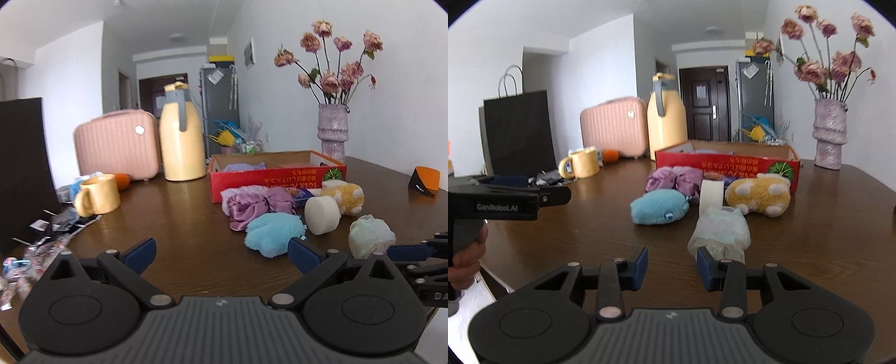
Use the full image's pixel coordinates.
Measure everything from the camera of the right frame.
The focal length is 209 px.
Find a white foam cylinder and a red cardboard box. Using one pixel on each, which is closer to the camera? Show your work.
White foam cylinder: at (710, 195), depth ≈ 29.7 cm
Red cardboard box: at (728, 164), depth ≈ 42.3 cm
Compare the depths: 29.7 < 42.3
Closer: white foam cylinder
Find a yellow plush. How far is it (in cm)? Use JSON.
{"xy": [758, 193], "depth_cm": 29.1}
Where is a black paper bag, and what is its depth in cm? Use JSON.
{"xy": [518, 131], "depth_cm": 51.3}
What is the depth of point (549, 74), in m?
2.955
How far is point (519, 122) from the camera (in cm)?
51.0
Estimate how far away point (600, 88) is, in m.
2.845
